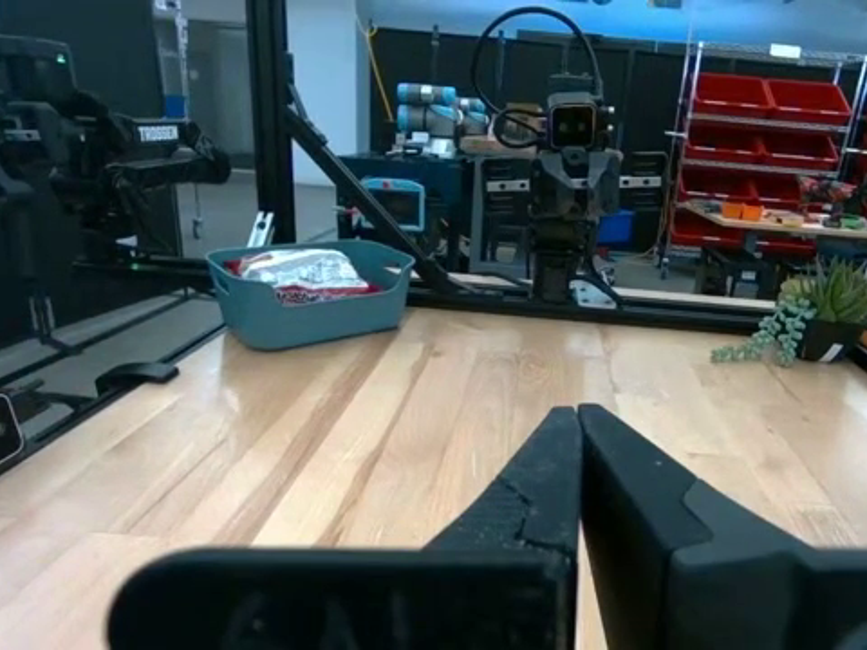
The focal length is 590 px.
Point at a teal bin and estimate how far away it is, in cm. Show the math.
Location: (311, 302)
Edge pixels: (220, 301), (407, 289)
Apparent size = sqrt((407 - 220)^2 + (301 - 289)^2) = 187 px
Real size ≈ 19.0 cm
Distance = focal length * real size / apparent size = 590 * 19.0 / 187 = 59.9 cm
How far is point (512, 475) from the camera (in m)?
0.075
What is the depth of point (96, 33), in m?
2.533
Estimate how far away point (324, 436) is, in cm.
44.6
